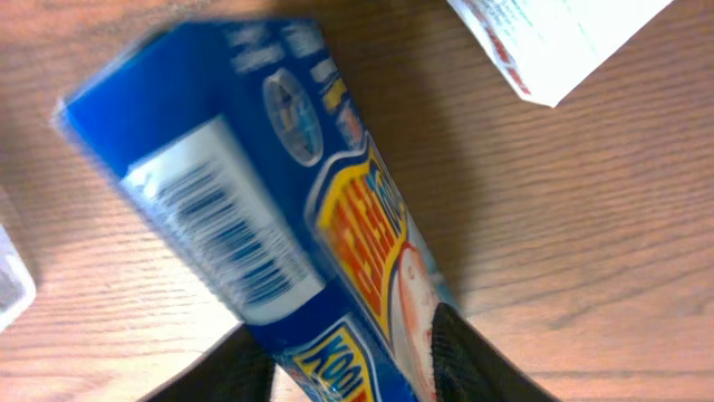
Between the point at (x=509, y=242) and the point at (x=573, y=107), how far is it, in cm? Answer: 6.9 cm.
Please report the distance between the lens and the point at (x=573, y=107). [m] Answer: 0.155 m.
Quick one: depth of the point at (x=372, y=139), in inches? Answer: 6.3 in.
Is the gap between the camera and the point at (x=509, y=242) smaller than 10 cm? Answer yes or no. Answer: No.
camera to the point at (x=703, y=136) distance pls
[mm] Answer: 160 mm.
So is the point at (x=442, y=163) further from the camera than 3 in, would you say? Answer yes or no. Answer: Yes.
